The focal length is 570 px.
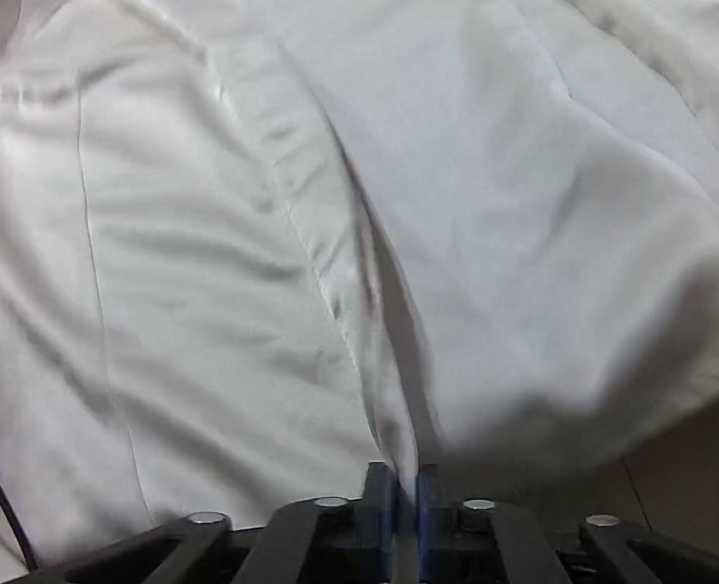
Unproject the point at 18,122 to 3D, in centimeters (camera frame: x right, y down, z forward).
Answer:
(-22.5, -11.4, 31.6)

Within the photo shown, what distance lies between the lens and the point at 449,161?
0.678 ft

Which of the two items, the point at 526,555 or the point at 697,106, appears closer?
the point at 526,555

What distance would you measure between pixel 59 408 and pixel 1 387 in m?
0.05

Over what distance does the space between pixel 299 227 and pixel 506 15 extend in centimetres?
13.7

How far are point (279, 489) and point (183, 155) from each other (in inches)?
6.20

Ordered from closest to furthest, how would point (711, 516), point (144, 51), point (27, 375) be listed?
point (27, 375), point (144, 51), point (711, 516)

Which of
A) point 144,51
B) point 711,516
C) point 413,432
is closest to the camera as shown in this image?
point 413,432

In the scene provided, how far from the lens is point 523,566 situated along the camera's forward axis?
0.229ft

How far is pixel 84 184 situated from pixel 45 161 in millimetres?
48

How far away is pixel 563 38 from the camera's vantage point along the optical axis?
219 millimetres

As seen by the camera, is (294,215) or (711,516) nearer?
(294,215)

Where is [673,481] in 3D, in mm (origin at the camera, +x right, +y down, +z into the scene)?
(495, 295, 773)

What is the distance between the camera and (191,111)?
261mm

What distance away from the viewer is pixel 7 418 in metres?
0.22

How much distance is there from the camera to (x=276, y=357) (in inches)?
7.50

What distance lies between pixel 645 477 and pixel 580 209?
78.3cm

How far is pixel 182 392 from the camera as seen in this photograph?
19.6 cm

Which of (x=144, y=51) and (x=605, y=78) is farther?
(x=144, y=51)

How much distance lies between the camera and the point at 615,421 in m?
0.16

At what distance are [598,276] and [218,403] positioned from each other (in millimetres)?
132

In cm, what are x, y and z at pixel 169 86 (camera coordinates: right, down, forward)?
(-10.1, -10.9, 27.7)

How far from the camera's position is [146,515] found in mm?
178
